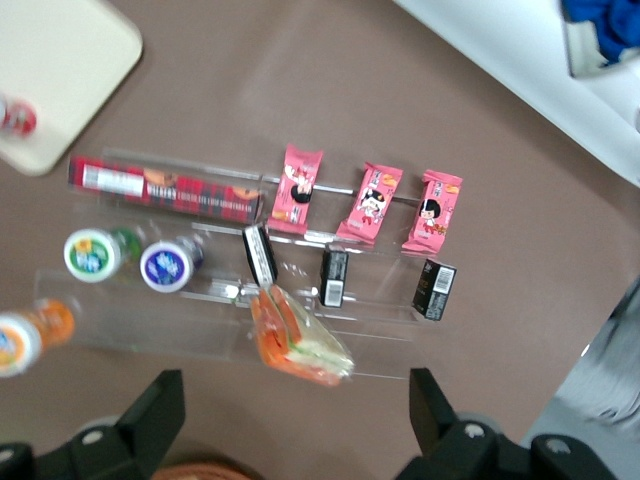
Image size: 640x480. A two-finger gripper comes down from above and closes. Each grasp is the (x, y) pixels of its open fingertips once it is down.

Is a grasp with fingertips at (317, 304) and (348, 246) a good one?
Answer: No

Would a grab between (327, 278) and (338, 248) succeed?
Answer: No

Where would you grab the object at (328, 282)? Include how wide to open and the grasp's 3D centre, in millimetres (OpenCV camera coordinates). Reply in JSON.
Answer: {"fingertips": [[315, 263], [349, 278]], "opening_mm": 50, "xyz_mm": [11, 40, 514]}

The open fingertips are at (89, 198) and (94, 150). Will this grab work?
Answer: No

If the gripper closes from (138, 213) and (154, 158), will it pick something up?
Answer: Yes

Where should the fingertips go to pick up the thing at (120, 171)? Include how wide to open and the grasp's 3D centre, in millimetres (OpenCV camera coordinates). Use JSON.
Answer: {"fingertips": [[169, 214], [177, 167]], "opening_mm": 63, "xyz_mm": [-203, -67, 517]}

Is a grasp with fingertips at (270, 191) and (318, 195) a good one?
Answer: No

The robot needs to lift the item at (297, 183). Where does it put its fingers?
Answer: [[276, 174], [314, 200]]

